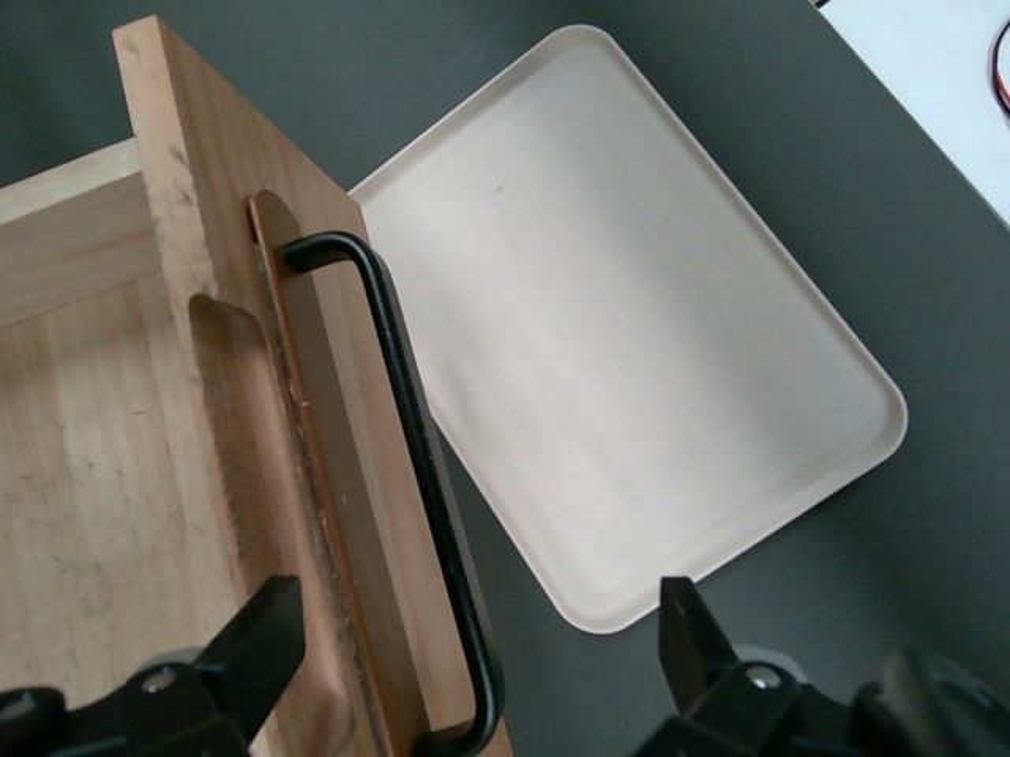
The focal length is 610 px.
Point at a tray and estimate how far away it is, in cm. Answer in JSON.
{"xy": [650, 393], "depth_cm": 42.9}
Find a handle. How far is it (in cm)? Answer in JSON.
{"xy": [317, 251], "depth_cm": 19.2}
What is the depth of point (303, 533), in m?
0.169
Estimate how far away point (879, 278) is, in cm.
40.6
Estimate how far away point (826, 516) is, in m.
0.400
